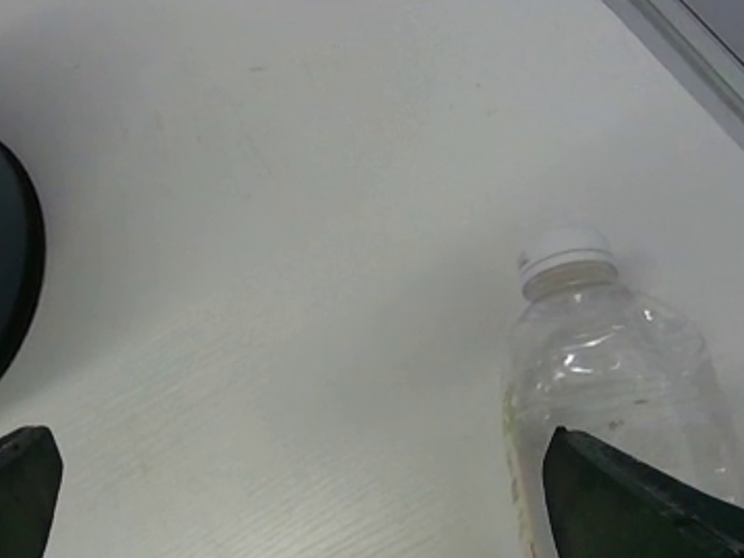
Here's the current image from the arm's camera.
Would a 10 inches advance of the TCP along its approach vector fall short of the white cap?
no
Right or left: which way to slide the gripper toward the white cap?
right
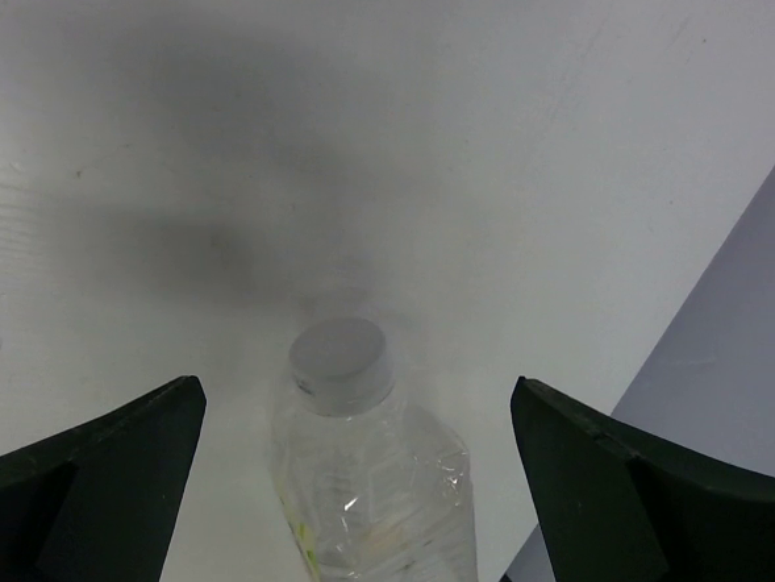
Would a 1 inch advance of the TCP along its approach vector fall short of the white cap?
yes
